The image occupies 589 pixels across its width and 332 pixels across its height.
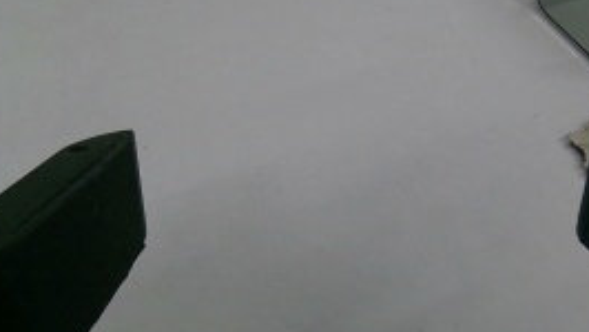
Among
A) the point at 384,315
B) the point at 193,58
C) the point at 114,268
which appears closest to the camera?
the point at 114,268

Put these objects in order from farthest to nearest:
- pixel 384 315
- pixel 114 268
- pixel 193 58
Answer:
1. pixel 193 58
2. pixel 384 315
3. pixel 114 268

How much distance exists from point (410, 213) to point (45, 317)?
0.380 ft

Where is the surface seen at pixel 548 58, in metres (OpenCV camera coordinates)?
(0.110, -0.046, 0.198)

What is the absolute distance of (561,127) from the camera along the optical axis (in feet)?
0.58

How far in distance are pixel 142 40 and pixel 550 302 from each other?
0.18 m

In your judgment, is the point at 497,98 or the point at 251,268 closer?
the point at 251,268

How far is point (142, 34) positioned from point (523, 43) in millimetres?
165

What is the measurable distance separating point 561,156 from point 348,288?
0.311 ft

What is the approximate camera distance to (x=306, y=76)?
19.2cm

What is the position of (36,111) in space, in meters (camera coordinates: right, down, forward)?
(-0.095, -0.020, 0.183)

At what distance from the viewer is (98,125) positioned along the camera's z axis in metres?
0.18

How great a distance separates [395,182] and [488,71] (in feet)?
0.23

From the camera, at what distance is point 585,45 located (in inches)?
7.72

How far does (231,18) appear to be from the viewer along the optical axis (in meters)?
0.21

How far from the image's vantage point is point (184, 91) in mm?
188

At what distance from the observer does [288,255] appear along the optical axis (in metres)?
0.15

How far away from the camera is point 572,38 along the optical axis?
20.4 cm

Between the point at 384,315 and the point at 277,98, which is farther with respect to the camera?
the point at 277,98

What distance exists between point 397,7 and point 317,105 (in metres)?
0.07

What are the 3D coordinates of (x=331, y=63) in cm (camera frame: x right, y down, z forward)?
(1.5, -4.3, 19.7)

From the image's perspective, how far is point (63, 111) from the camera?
183mm
